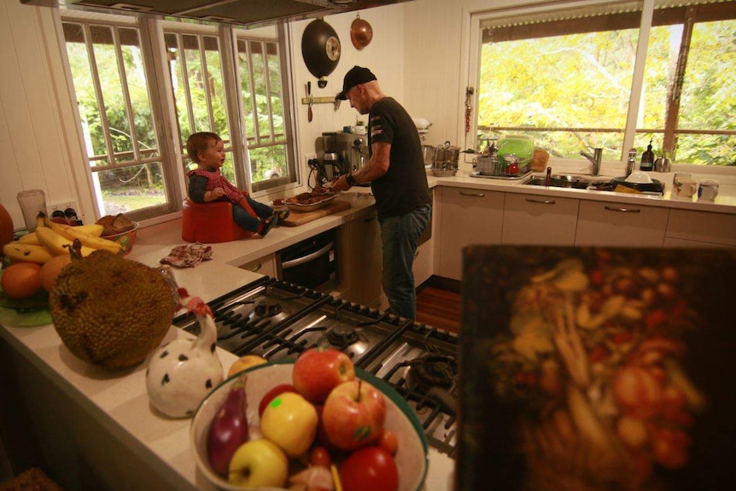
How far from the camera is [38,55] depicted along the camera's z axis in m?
1.63

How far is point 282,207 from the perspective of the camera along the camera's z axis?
7.51ft

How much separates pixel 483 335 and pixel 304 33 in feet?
8.47

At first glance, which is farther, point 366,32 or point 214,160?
point 366,32

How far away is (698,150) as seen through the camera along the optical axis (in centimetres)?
286

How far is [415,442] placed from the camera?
1.87 feet

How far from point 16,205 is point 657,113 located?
3609 millimetres

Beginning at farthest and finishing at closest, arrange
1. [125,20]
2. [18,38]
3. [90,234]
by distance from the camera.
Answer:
[125,20]
[18,38]
[90,234]

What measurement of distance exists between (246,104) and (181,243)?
3.41 ft

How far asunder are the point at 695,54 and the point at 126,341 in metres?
3.47

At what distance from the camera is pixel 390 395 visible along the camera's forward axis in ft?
2.07

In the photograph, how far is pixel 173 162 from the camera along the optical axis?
2146 mm

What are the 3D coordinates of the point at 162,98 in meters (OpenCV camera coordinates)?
(-0.98, -0.70, 2.06)

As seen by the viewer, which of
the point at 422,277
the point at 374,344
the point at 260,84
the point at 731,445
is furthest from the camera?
the point at 422,277

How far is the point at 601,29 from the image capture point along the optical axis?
2992 millimetres

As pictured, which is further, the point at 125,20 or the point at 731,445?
the point at 125,20

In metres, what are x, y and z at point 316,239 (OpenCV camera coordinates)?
(-0.26, -0.03, 2.21)

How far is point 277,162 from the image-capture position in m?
2.76

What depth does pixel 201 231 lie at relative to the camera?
1.85 meters

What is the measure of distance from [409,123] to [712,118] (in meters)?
2.10

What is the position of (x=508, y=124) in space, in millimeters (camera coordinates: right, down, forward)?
(1132, -977, 3480)

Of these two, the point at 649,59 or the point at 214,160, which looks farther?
the point at 649,59

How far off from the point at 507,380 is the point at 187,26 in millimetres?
2319
